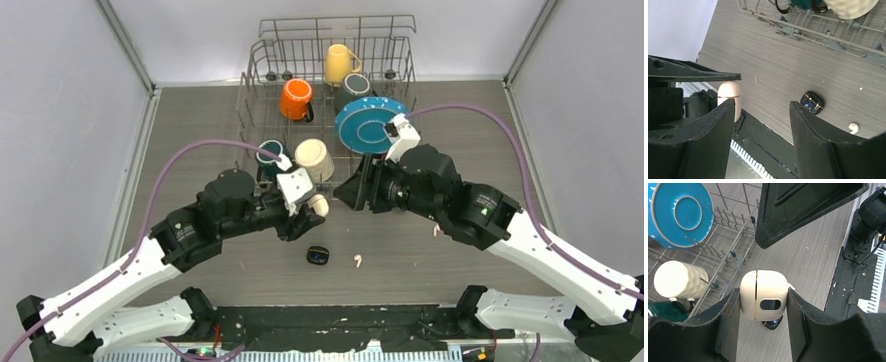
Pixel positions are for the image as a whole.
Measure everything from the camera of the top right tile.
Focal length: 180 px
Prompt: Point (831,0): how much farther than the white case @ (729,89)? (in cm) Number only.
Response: 12.1

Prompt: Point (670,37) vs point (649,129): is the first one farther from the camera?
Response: Yes

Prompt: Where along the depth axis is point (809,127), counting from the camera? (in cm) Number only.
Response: 8.5

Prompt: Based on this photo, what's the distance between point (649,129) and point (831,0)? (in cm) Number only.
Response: 31.8

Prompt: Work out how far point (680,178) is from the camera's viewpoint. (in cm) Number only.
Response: 6.2

